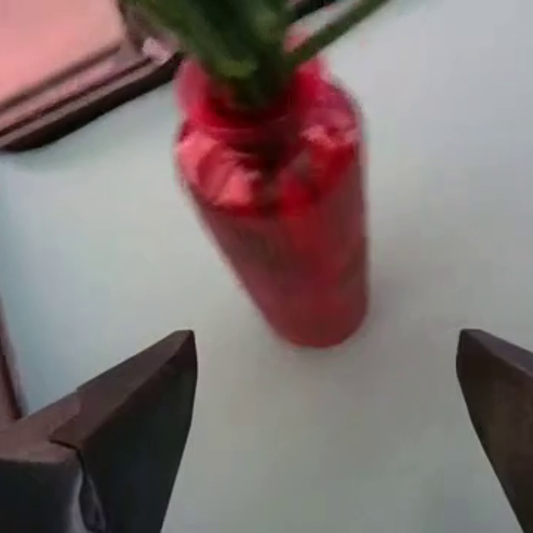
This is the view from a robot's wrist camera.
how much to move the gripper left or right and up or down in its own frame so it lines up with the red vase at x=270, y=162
Go 0.5 inches to the left and 1.6 inches up.
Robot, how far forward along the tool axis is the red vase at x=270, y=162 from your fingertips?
About 0.7 inches along the axis.
